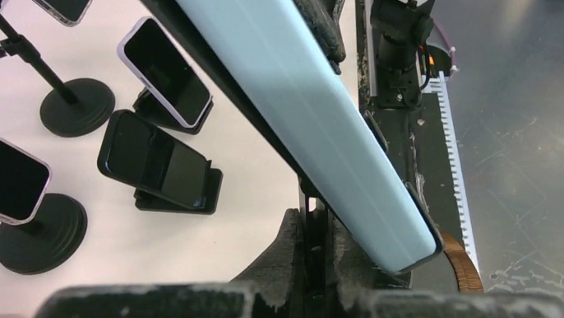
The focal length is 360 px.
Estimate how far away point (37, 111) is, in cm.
58.1
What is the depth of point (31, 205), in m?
0.374
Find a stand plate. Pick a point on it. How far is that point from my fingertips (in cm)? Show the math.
Where the fingertips would meet: at (317, 217), depth ≈ 14.9 cm
Stand plate: at (71, 120), depth ≈ 55.7 cm
Ahead = object depth − fingertip depth = 55.7 − 14.9 = 40.8 cm
Right of the fingertips ≈ -39.5 cm
Down from the fingertips ≈ -10.1 cm
Distance = √(ahead² + right² + down²) = √(40.8² + (-39.5)² + (-10.1)²) = 57.7 cm
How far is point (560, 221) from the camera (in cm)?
48.6
